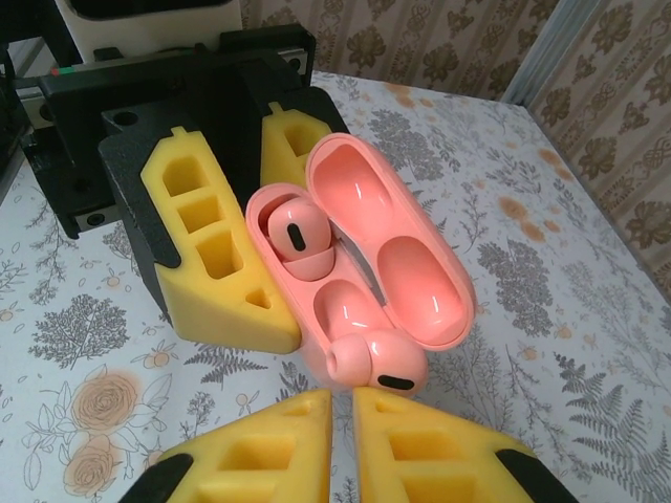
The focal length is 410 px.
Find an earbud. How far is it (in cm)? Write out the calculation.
Pixel: (299, 227)
Edges: (283, 203), (326, 275)
Span in pixels = √((326 - 283)² + (275 - 203)²) = 84 px
True span ≈ 2.1 cm
Depth = focal length × true span / span in pixels = 410 × 2.1 / 84 = 10.2 cm
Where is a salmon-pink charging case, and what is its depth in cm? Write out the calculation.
Pixel: (369, 327)
Edges: (290, 184), (427, 373)
Span in pixels = √((427 - 290)² + (373 - 184)²) = 233 px
True span ≈ 5.9 cm
Depth = focal length × true span / span in pixels = 410 × 5.9 / 233 = 10.4 cm
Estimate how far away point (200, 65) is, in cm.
12.9
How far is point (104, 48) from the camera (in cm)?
12.5
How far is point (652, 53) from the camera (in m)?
0.567
